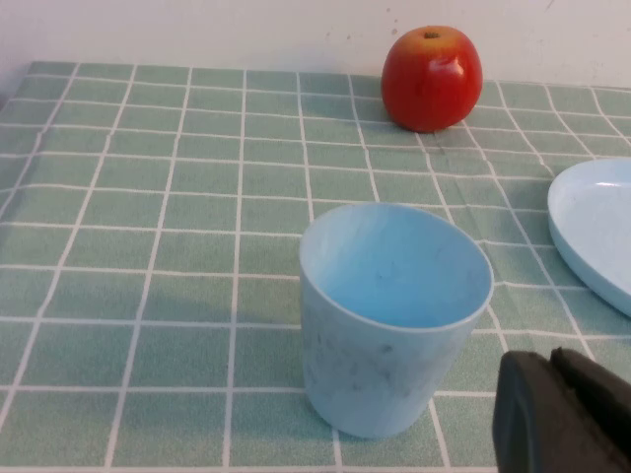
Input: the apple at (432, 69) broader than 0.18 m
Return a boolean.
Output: False
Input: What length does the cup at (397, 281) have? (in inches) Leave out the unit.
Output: 3.9
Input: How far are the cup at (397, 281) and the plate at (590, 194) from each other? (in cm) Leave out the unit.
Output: 23.0
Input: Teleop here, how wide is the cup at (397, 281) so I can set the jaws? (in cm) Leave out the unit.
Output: 6.7
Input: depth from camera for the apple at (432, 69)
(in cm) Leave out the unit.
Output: 45.3
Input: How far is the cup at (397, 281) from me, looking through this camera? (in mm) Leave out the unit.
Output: 275
